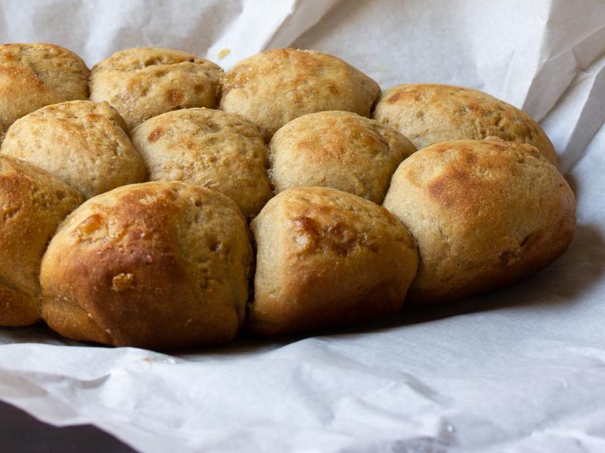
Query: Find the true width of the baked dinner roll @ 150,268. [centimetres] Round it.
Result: 5 centimetres.
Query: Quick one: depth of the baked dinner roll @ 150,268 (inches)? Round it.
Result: 20 inches.
